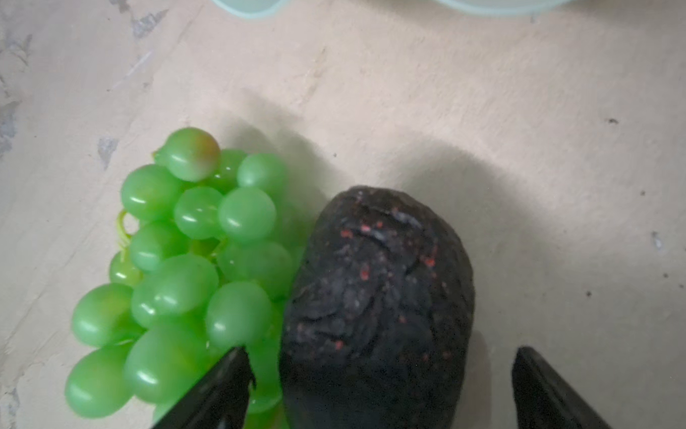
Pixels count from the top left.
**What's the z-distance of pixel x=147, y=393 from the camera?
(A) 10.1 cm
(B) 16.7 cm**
A

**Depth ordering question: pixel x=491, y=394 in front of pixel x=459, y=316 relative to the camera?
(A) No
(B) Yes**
A

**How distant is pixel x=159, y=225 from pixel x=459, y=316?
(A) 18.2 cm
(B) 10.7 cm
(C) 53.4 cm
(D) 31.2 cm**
B

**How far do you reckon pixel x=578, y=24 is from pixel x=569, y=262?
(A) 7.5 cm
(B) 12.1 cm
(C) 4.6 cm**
A

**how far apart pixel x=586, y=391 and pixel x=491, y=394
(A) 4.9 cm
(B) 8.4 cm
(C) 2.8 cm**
C

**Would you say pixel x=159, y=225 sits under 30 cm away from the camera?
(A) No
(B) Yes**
B

